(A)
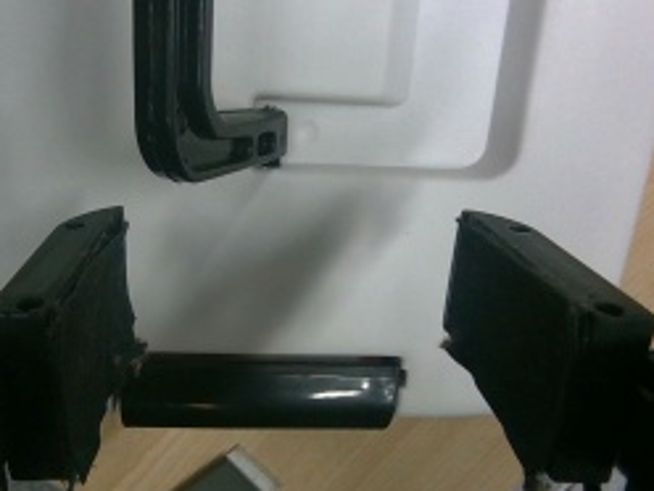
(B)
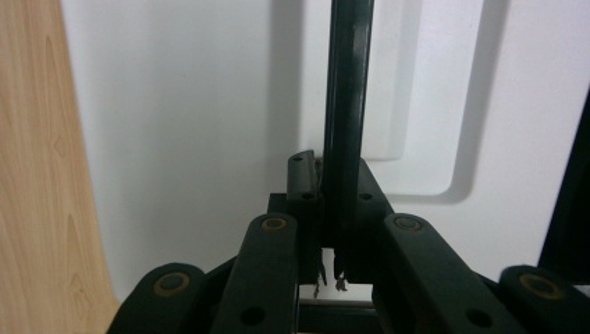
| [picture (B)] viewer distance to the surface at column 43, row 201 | 319 mm |
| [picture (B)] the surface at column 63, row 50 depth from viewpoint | 277 mm |
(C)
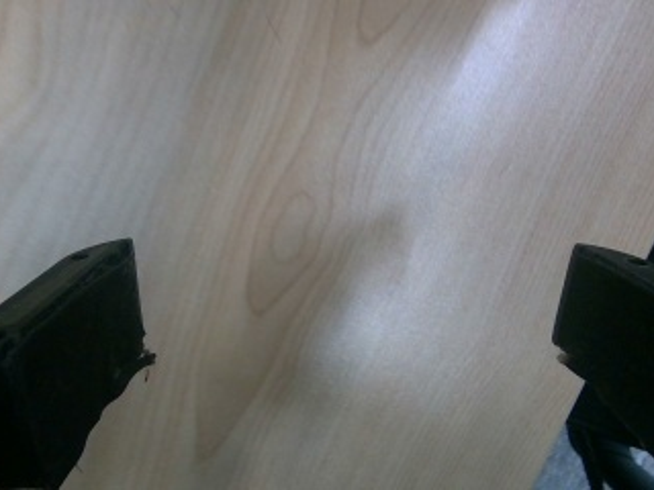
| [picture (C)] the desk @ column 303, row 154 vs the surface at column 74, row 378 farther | The desk @ column 303, row 154 |
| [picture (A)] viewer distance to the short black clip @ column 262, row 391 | 139 mm |
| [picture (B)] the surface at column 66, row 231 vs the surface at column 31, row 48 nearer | The surface at column 31, row 48 |
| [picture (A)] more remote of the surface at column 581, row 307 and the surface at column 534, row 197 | The surface at column 534, row 197 |
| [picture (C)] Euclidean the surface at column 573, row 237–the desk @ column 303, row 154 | 101 mm |
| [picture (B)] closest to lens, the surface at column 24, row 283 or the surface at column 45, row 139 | The surface at column 45, row 139 |
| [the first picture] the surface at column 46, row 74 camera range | 111 mm |
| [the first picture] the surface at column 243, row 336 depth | 137 mm |
